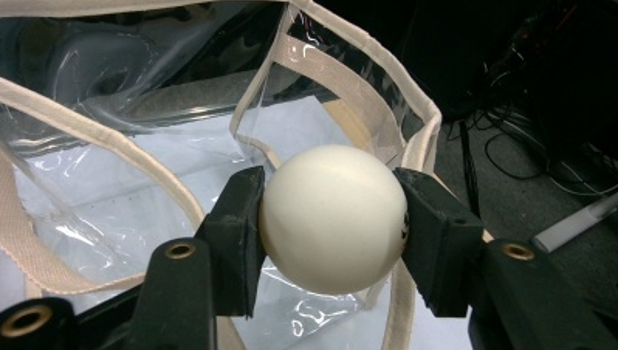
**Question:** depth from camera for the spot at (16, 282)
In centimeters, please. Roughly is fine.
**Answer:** around 26 cm

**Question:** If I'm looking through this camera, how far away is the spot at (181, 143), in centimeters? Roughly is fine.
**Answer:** around 38 cm

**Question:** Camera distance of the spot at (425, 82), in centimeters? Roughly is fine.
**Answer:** around 148 cm

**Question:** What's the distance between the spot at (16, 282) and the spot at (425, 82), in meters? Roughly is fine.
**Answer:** around 1.51 m

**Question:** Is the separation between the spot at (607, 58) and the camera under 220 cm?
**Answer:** yes

